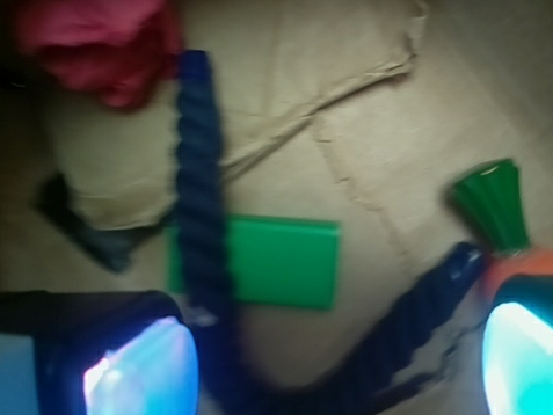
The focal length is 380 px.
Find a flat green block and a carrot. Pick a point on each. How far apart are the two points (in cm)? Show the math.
Flat green block: pixel (281, 262), depth ≈ 13.7 cm
Carrot: pixel (511, 244), depth ≈ 12.8 cm
Gap across the image ≈ 8.0 cm
Depth gap = 13.7 - 12.8 = 0.9 cm
Distance = sqrt(gap across the image^2 + depth gap^2) = sqrt(8.0^2 + 0.9^2) = 8.1 cm
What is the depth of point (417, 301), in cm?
13.5
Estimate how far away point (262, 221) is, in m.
0.140
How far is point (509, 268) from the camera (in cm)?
12.7
